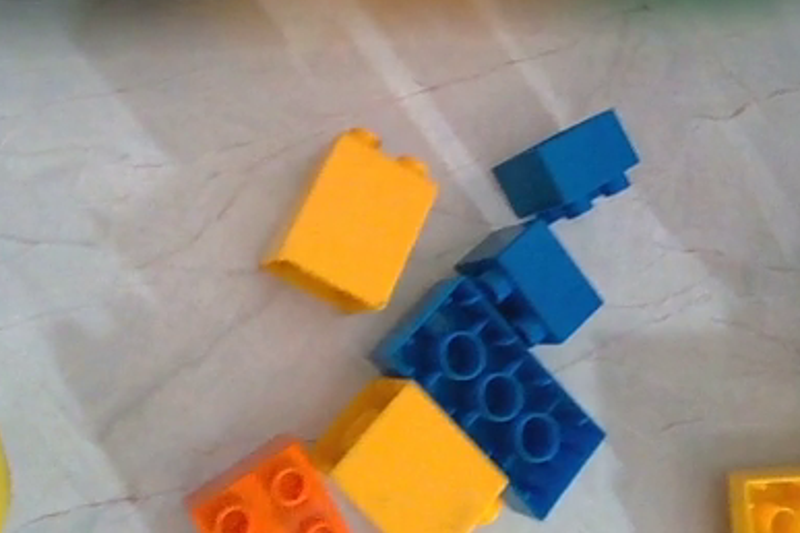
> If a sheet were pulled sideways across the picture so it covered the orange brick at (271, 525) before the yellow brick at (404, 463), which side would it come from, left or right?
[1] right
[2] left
[2]
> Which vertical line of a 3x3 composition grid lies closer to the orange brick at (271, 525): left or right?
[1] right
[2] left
[2]
